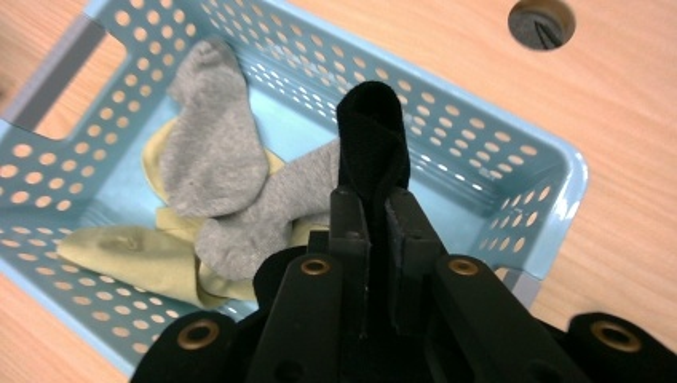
I wonder if pixel (181, 59) is further away from the camera than pixel (166, 257). Answer in JSON.
Answer: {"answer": true}
Is the gap between the camera and the yellow cloth located at (146, 260) smaller than 10 cm? Answer in JSON.
Answer: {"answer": false}
camera to pixel (256, 174) distance pls
Measure in cm. Answer in JSON.
Answer: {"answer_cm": 25.0}
Distance from pixel (591, 256) to the yellow cloth located at (146, 260) (cm)? Answer in JSON.
Answer: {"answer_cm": 29.2}
How far does the camera sit from pixel (546, 256) (cm)? Answer in JSON.
Answer: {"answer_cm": 15.9}
How much is the distance from pixel (546, 256) to pixel (256, 174) (cm)? Answer in JSON.
Answer: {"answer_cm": 18.4}
